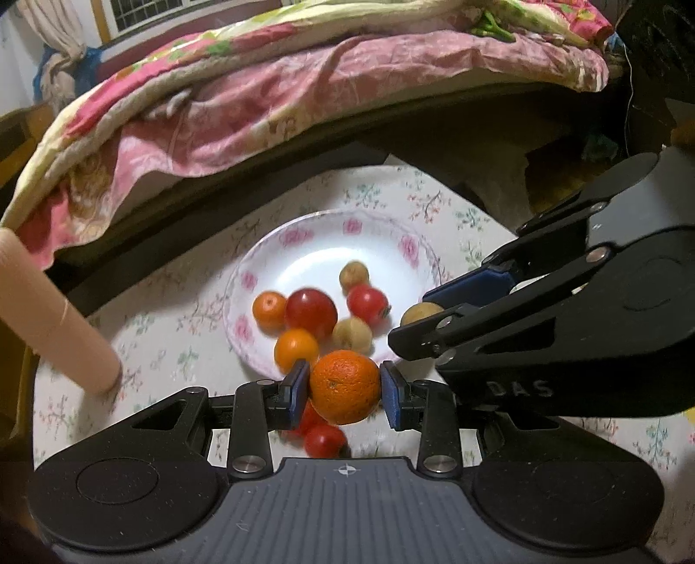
The spot at pixel <139, 209> is how far from the camera? Measure in centimetres. Number only.
31.4
The spot at pixel <306, 234> or the spot at pixel <598, 227>, farther from camera?
spot at pixel <306, 234>
Please tell me whether the spot at pixel <159, 182> or the spot at pixel <393, 549> is farther from the camera.
spot at pixel <159, 182>
Find the distance between the spot at pixel <248, 119> and the camera. Measure in centimetres. Number only.
31.1
distance from the spot at pixel <87, 249> to the spot at pixel <393, 549>? Measure in centimetres. Number only.
41.9
